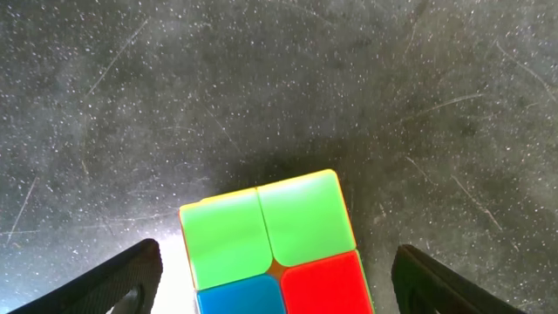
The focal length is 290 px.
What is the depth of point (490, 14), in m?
0.146
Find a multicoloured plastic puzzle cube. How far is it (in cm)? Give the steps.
Position in the image: (275, 265)
Edge pixels: (192, 278), (354, 240)
Size in pixels = sqrt((354 - 192)^2 + (278 - 240)^2) = 166 px
Actual size ≈ 4.9 cm
Depth = focal length * actual size / size in pixels = 290 * 4.9 / 166 = 8.6 cm
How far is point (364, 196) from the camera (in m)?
0.135
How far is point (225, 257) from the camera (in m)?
0.083
